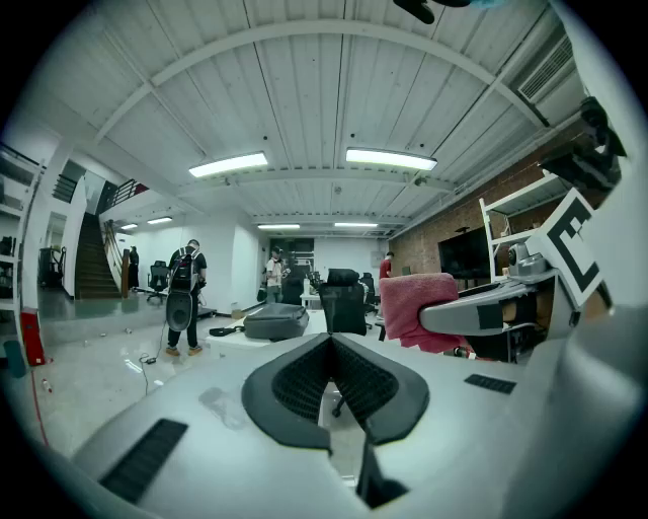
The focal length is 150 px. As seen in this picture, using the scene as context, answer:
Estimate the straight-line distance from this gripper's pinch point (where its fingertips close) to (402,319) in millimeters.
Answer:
79

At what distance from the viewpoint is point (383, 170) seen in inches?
95.46

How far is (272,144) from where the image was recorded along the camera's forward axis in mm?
1803

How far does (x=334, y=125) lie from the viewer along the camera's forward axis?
155.1cm

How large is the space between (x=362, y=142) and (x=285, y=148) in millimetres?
1120

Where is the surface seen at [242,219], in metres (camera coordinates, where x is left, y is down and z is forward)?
(2.409, -1.124, 3.916)

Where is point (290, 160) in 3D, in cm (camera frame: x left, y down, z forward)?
(61.4, -159.2, 218.5)

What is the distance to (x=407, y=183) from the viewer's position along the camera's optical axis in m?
2.44

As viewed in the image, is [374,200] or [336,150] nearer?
[336,150]

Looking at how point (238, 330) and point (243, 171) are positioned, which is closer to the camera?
point (238, 330)

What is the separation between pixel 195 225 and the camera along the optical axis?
3508mm

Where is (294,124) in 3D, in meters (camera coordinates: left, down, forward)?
(0.421, -1.674, 1.510)

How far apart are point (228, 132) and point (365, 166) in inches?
83.98

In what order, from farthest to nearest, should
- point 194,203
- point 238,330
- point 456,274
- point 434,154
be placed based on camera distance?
point 194,203, point 456,274, point 434,154, point 238,330

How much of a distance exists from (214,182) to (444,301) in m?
3.52

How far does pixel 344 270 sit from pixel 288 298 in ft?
7.36

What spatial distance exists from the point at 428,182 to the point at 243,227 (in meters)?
4.62

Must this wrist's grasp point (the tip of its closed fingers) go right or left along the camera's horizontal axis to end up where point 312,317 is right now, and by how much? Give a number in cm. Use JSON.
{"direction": "left", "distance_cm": 13.0}

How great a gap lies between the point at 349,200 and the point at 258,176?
212.0 cm

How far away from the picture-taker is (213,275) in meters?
3.42

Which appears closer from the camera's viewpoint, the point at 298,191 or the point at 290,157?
the point at 290,157

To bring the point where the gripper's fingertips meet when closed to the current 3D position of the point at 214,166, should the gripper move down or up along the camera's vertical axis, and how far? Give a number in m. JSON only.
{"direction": "up", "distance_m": 1.277}

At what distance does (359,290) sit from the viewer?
157.6 cm

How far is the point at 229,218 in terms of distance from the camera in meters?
3.59

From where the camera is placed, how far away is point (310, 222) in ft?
14.82

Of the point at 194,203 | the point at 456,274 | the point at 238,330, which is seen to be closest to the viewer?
the point at 238,330

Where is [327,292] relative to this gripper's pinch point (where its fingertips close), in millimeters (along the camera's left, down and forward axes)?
(14, 257, 1305)
